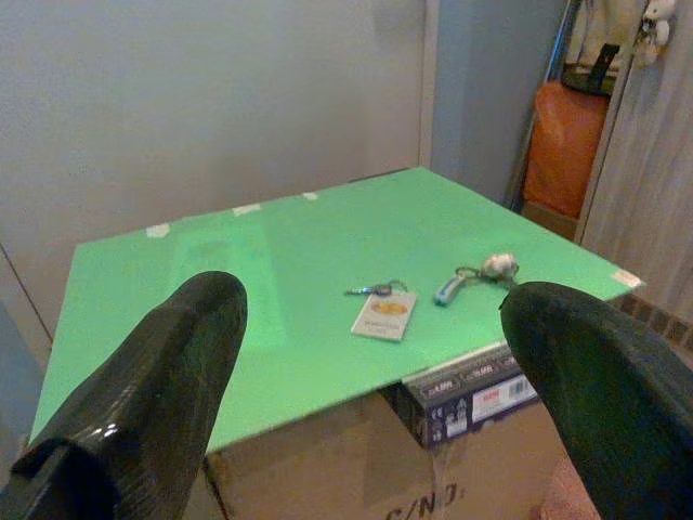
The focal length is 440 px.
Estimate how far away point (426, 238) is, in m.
0.607
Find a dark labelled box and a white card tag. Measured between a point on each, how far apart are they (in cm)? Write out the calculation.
Dark labelled box: pixel (446, 401), depth ~ 36.5 cm
White card tag: pixel (383, 319), depth ~ 45.6 cm
Offset across the image ~ 7.2 cm
Depth offset = 45.6 - 36.5 = 9.1 cm
Straight-line distance = sqrt(offset across the image**2 + depth offset**2) = sqrt(7.2**2 + 9.1**2) = 11.6 cm
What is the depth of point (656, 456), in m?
0.060
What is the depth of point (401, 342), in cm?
42.9
